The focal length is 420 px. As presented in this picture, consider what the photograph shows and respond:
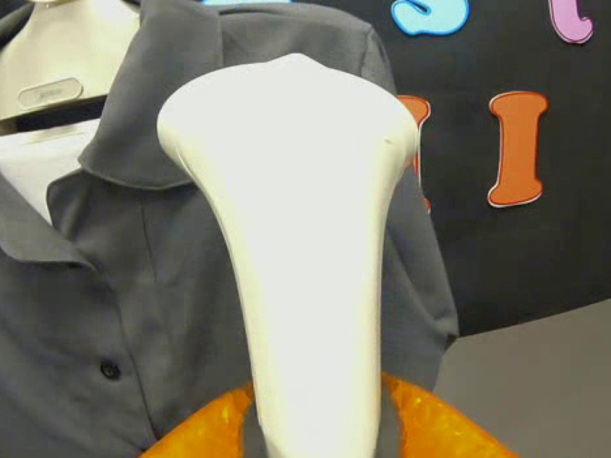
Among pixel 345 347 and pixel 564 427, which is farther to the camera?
pixel 564 427

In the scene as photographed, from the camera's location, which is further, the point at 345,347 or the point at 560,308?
the point at 560,308

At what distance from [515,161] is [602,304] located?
0.568 m

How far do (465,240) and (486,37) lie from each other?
0.597 meters

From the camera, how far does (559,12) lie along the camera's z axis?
0.841 metres

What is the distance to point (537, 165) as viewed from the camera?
976mm

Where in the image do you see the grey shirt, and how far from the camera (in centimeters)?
(48, 292), 24.3 centimeters

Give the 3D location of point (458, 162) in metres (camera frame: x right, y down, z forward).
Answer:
(0.369, -0.180, 0.955)

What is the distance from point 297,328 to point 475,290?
3.530 feet

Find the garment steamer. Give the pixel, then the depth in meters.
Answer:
[307, 266], 0.115 meters

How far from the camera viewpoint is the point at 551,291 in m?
1.100

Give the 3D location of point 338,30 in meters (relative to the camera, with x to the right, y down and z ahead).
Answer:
(0.020, -0.142, 0.235)

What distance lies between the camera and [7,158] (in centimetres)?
22.1

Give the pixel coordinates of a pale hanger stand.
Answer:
(59, 51)

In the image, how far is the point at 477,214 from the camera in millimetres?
1004

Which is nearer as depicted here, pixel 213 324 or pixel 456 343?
pixel 213 324

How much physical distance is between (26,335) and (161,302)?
4.44 inches

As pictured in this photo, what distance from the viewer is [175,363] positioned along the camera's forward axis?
10.29 inches

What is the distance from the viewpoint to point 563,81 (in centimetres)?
90.7

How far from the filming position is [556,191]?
1003mm
